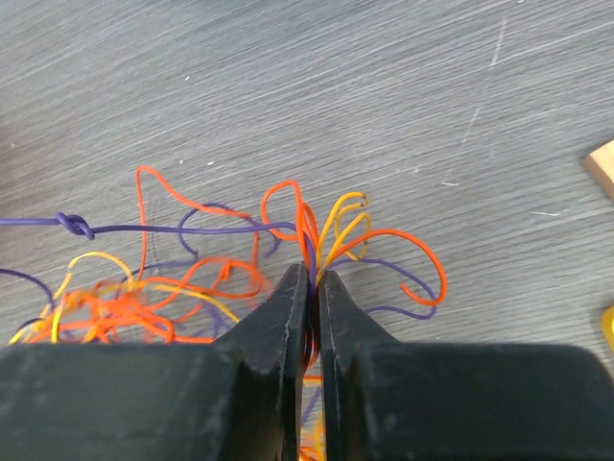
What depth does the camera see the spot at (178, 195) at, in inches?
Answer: 10.5 in
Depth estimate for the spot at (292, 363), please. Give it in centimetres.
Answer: 7.2 cm
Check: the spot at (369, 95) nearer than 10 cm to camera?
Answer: nope
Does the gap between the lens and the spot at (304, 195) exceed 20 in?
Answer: nope
